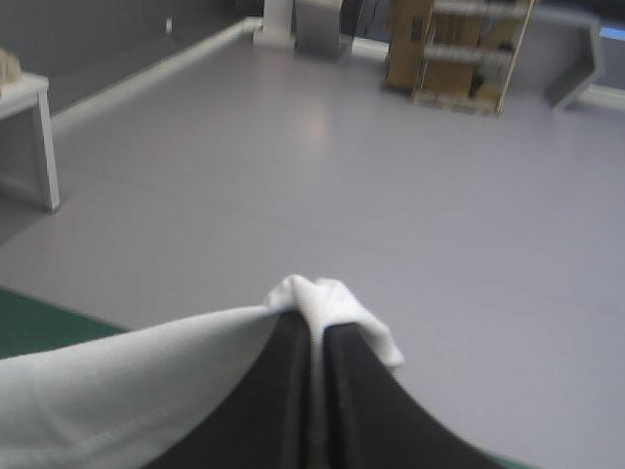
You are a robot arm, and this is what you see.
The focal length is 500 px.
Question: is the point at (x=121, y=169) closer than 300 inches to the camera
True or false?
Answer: True

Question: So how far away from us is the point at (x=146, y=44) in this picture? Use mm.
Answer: Depth: 4426 millimetres.

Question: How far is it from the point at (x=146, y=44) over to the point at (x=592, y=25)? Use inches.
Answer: 163.6 inches or so.

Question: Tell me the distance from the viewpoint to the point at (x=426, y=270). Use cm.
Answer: Somewhere near 239.4 centimetres.

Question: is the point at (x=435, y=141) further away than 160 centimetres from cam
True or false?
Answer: True

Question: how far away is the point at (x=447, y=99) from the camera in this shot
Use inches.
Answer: Looks like 181.9 inches.

